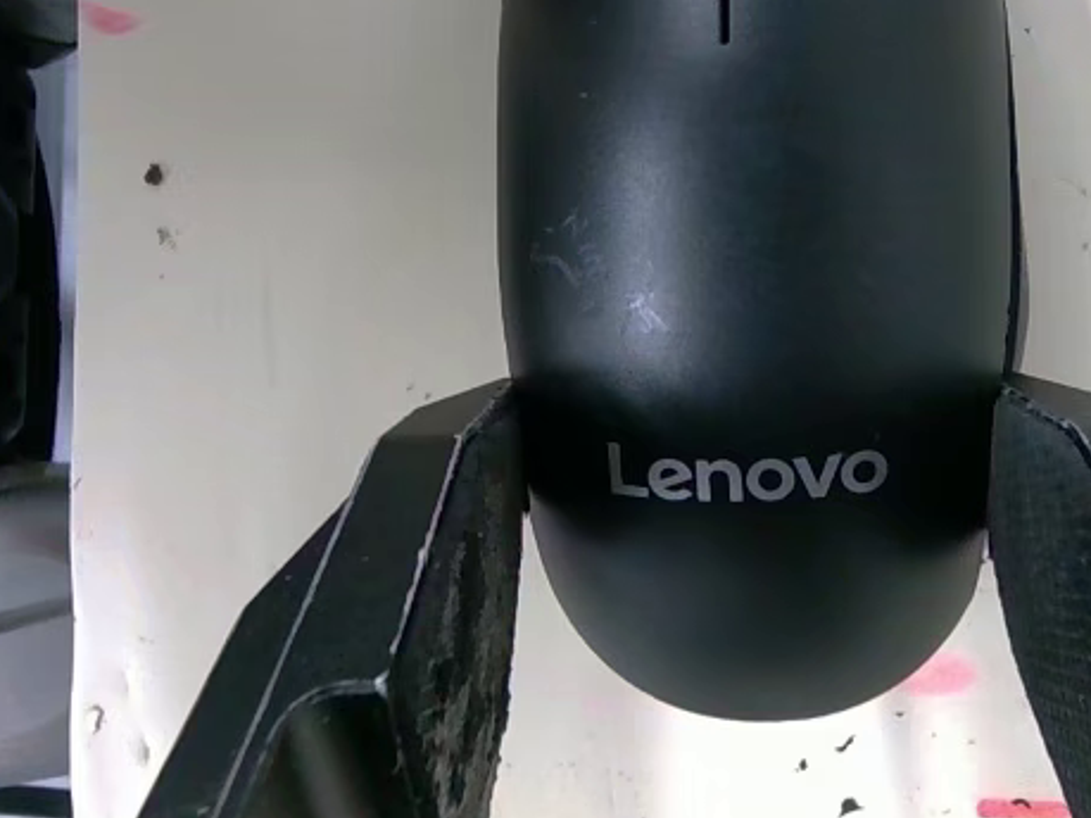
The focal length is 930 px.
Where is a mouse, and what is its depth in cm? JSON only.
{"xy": [761, 260], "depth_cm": 8.4}
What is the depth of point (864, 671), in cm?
9.2
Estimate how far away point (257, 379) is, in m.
0.132
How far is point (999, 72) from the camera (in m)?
0.096
